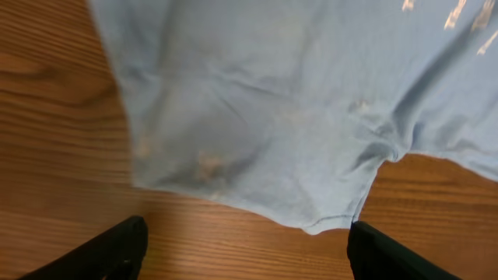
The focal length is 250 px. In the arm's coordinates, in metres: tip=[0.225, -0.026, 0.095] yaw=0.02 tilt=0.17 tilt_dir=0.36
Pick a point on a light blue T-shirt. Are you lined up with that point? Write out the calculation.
Light blue T-shirt: pixel (285, 92)
Going straight down, the gripper lands at: (226, 131)
Offset right in the picture ≈ 0.044 m
Offset up in the picture ≈ 0.029 m
Picture right, in the arm's axes = (cos(yaw), sin(yaw)) = (cos(0.02), sin(0.02)) = (1.000, 0.020)
Picture up, in the arm's axes = (-sin(yaw), cos(yaw)) = (-0.020, 1.000)
Move = offset right · picture right + offset up · picture up = 0.044 · (1.000, 0.020) + 0.029 · (-0.020, 1.000) = (0.043, 0.030) m
Goal = tip + move = (0.225, -0.026) + (0.043, 0.030) = (0.268, 0.004) m
Length of the move = √(0.043² + 0.030²) = 0.052 m
Lined up (within 0.02 m)? 0.052 ≥ 0.02, so no
